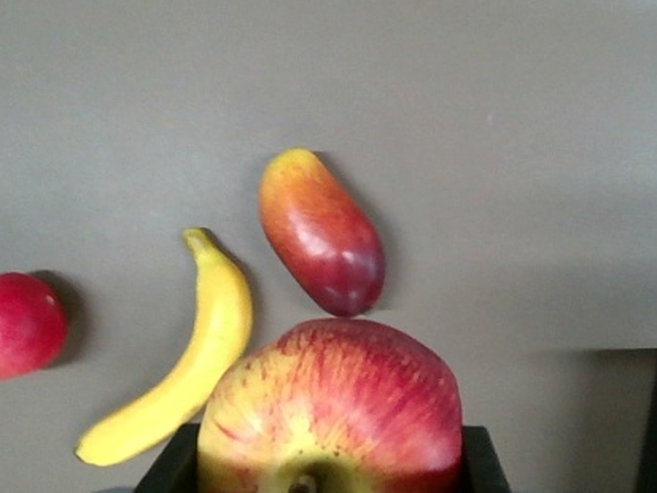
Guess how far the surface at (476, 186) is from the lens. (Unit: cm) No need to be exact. It's 44 centimetres away.
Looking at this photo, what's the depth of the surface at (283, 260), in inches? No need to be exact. Estimated at 16 inches.
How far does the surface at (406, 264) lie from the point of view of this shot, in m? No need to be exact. It's 0.45 metres away.
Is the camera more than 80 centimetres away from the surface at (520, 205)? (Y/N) N
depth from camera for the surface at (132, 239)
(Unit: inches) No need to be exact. About 19 inches from the camera.
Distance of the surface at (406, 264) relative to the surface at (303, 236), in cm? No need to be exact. My estimate is 9 centimetres.
